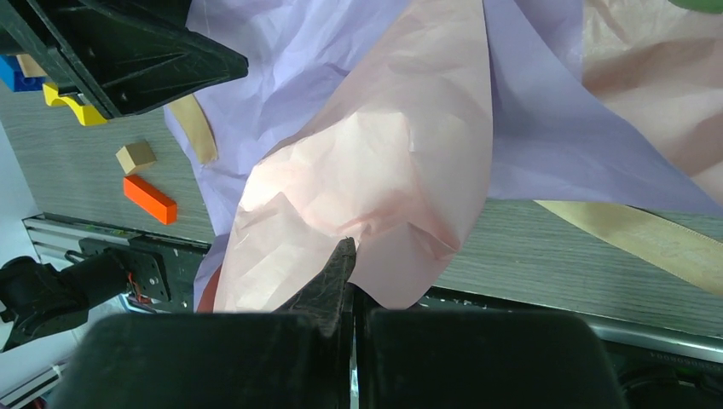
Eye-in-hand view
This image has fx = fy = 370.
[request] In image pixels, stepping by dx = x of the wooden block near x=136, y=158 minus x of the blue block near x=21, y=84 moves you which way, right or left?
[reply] Right
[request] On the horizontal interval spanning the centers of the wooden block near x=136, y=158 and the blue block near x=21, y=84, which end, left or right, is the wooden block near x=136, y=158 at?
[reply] Right
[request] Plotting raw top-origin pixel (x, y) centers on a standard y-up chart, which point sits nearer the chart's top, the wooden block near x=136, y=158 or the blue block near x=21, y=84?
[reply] The wooden block
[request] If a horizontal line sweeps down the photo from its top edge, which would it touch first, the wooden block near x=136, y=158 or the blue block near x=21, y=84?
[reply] The blue block
